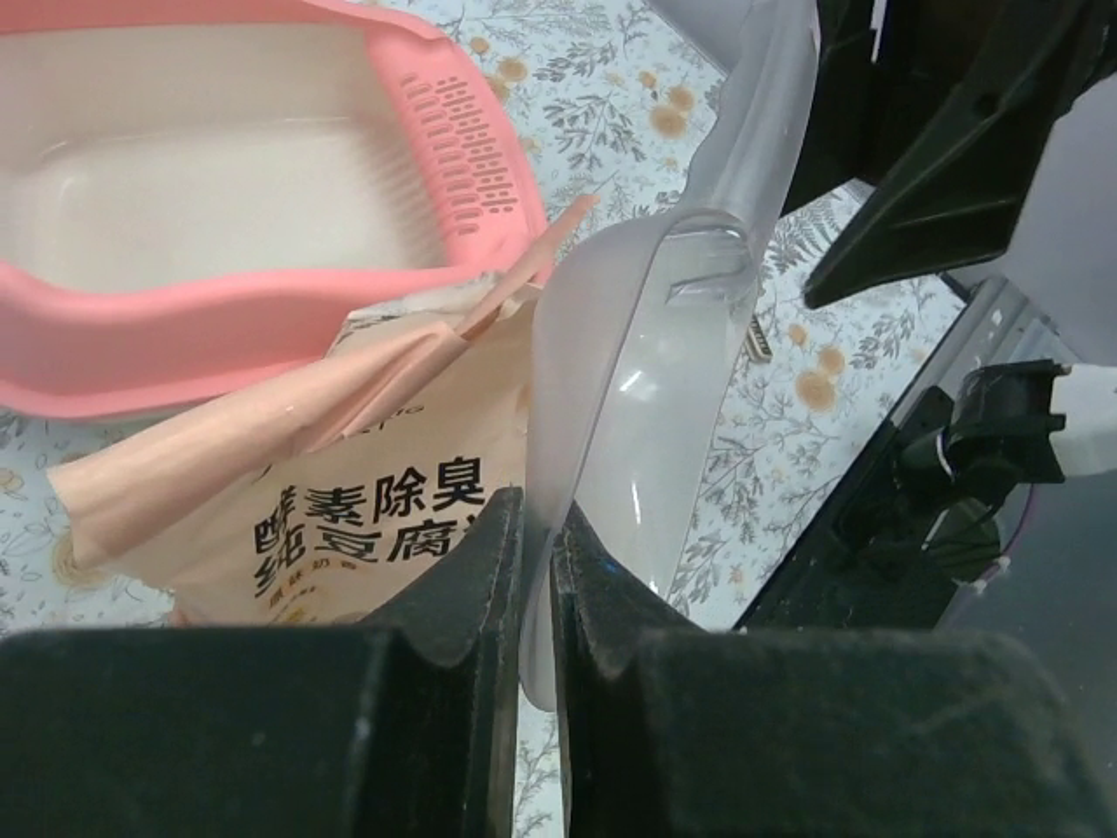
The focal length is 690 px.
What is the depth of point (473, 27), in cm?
65.4
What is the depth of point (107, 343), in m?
0.331
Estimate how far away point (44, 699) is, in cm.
3.2
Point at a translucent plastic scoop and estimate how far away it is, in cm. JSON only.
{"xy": [646, 309], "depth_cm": 15.6}
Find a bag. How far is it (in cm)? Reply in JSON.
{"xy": [297, 498], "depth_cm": 25.5}
